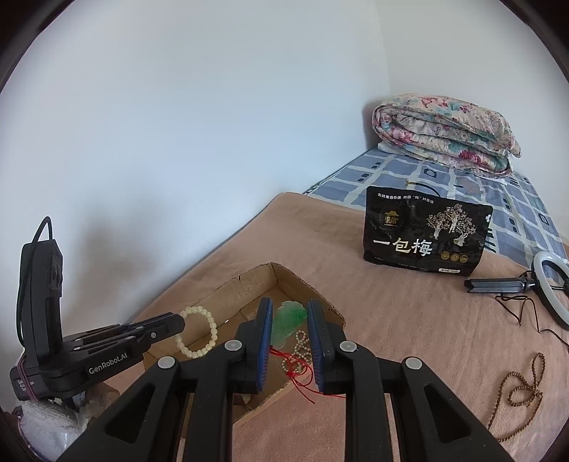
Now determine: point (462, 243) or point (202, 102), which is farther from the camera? I'd go with point (202, 102).
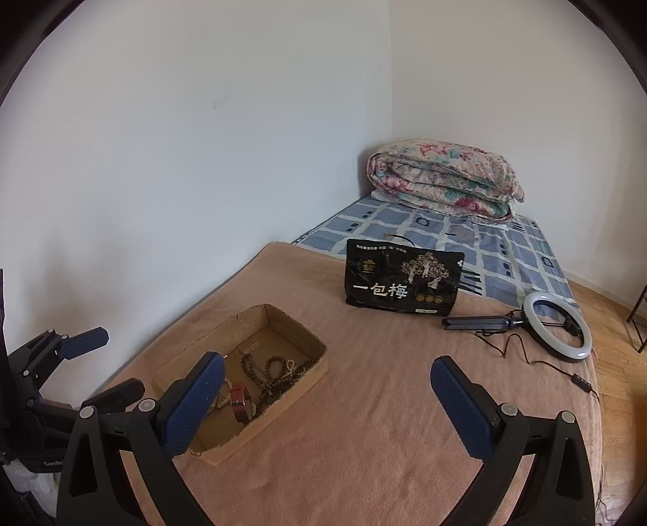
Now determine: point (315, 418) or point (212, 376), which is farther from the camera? I'd go with point (315, 418).
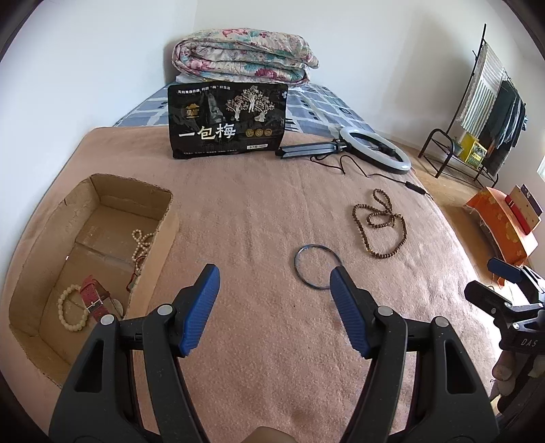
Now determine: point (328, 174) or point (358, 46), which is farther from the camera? I'd go with point (358, 46).
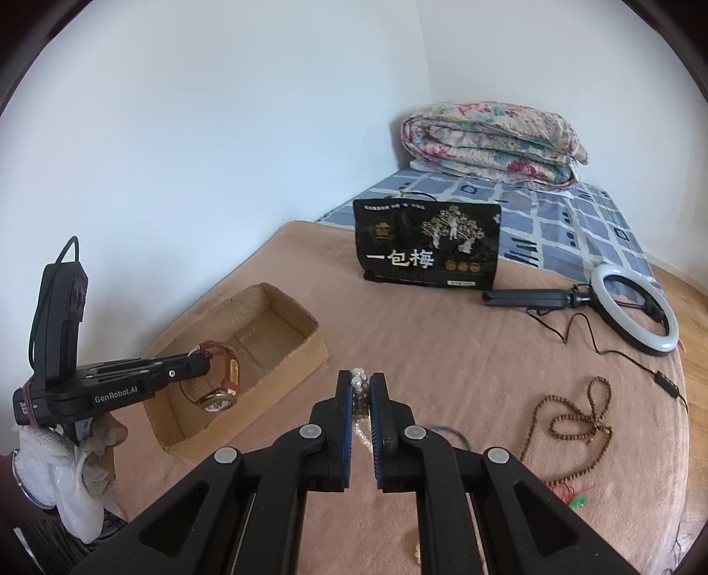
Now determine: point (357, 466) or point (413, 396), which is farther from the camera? I'd go with point (413, 396).
